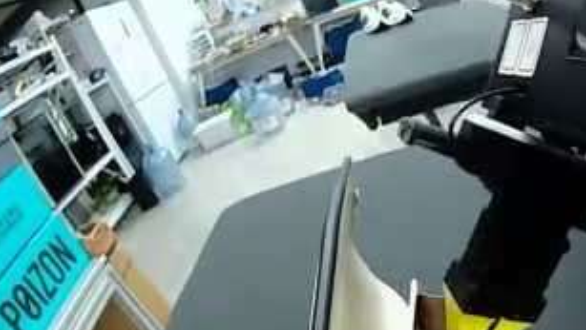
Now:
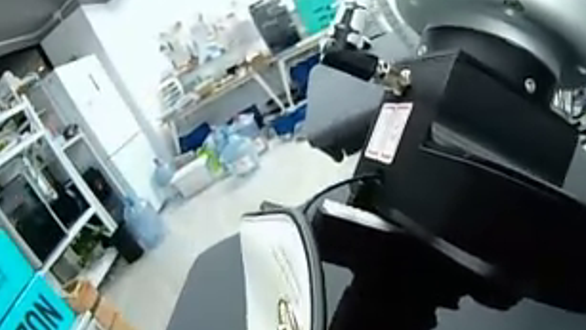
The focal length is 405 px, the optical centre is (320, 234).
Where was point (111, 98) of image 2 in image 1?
[141, 45]
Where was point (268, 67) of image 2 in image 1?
[302, 29]
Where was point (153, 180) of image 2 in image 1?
[175, 130]
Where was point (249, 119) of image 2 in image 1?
[278, 78]
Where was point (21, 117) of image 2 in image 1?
[48, 57]
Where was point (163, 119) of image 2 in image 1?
[191, 70]
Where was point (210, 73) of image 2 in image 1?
[244, 29]
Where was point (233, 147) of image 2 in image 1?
[260, 105]
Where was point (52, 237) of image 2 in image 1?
[68, 179]
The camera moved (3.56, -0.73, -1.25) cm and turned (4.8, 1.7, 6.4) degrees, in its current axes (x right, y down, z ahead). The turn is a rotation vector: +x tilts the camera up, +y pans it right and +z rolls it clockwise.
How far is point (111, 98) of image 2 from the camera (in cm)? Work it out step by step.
Match in image 1: (141, 45)
Lens distortion: too large to triangulate
Depth by eye ≈ 412.0 cm
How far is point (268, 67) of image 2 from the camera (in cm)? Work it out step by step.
Match in image 1: (302, 29)
Lens distortion: too large to triangulate
Depth by eye ≈ 436.6 cm
